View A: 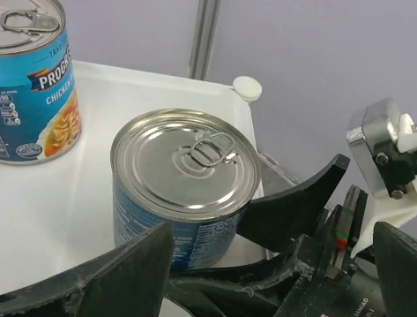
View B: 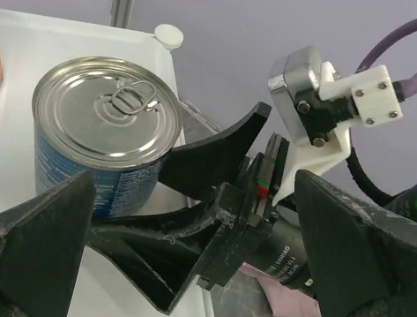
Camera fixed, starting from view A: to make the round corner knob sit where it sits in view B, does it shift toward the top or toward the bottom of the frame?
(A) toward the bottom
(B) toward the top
B
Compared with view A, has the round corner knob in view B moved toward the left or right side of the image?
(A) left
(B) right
A
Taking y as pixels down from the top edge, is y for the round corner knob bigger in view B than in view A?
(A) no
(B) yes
A
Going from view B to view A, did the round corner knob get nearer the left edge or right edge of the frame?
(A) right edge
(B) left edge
A
